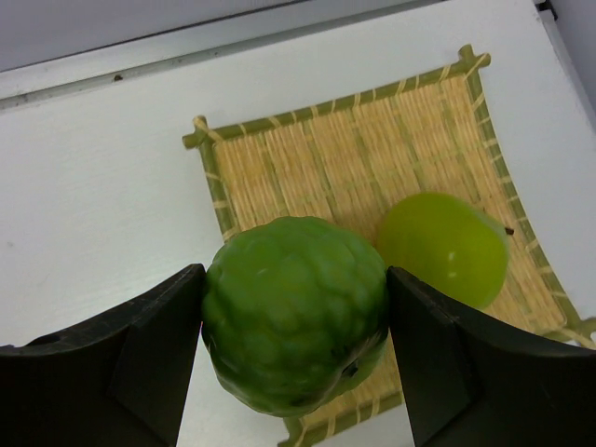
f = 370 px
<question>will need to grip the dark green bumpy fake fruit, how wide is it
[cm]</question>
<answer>6.4 cm.</answer>
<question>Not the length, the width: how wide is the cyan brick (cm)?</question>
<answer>This image doesn't seem to have a cyan brick in it.</answer>
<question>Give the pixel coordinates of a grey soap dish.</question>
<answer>I don't see any grey soap dish in this image.</answer>
